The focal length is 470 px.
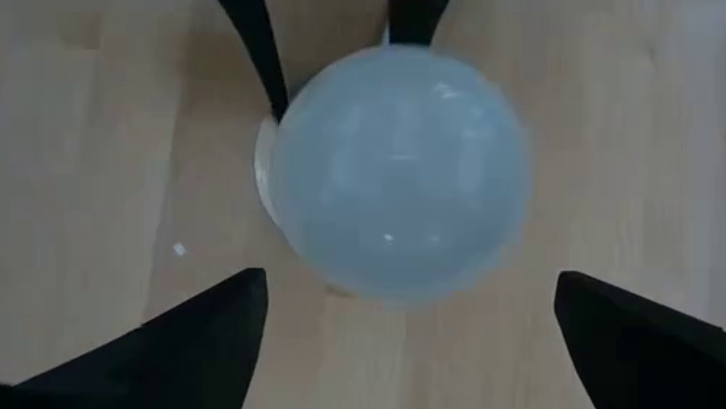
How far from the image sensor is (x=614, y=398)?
0.085m

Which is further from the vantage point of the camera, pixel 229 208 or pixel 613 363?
pixel 229 208

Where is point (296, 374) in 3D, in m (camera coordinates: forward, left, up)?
(0.227, 0.032, -0.082)

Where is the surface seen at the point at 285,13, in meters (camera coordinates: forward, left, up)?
(0.250, 0.041, 0.100)

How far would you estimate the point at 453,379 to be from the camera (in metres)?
0.238

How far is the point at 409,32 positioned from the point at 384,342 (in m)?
0.146

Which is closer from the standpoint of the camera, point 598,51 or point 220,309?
point 220,309

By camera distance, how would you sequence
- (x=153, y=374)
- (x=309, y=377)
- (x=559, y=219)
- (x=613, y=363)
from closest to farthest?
(x=153, y=374) < (x=613, y=363) < (x=309, y=377) < (x=559, y=219)

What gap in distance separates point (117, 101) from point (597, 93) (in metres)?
0.257

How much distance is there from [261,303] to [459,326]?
0.548 feet

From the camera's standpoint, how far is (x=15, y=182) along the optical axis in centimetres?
22.1

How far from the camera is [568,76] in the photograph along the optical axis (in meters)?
0.268

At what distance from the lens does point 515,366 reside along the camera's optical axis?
24.4cm

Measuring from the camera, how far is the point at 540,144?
0.261m

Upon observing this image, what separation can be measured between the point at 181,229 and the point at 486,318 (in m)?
0.159

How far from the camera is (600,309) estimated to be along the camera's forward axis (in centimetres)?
8.9

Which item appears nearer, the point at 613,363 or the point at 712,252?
the point at 613,363

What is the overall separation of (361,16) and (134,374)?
0.232 metres

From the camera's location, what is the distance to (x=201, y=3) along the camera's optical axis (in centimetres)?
24.3

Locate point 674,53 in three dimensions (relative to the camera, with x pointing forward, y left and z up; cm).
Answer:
(27.8, -18.4, 8.9)

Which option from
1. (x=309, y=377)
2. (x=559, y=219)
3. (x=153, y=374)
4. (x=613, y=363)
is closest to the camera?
(x=153, y=374)

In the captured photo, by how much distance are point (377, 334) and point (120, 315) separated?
122 millimetres

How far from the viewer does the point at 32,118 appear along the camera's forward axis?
8.91 inches
